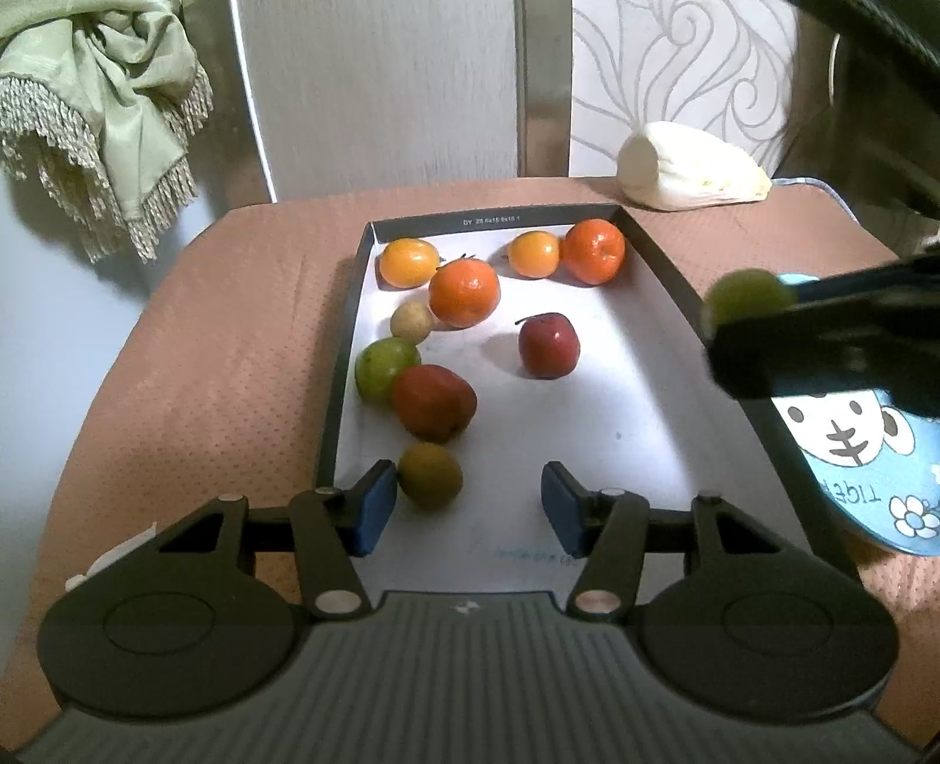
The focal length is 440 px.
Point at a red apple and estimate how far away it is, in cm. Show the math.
Pixel: (548, 345)
Edge pixels: (541, 314), (557, 378)
Apparent size = √((557 − 541)² + (378 − 314)²) = 66 px
Physical size ≈ 3.1 cm
Depth = focal length × physical size / apparent size = 440 × 3.1 / 66 = 20.7 cm
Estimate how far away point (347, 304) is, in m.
0.21
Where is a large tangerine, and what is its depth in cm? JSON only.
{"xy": [465, 292], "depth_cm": 22.6}
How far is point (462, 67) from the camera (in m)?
0.37
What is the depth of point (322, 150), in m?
0.41
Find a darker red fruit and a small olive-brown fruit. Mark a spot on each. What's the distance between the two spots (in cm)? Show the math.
Darker red fruit: at (433, 401), depth ≈ 17.5 cm
Small olive-brown fruit: at (430, 475), depth ≈ 15.9 cm
Difference across the image ≈ 2.6 cm
Depth difference = 17.5 − 15.9 = 1.6 cm
Distance = √(difference across the image² + depth difference²) = √(2.6² + 1.6²) = 3.1 cm
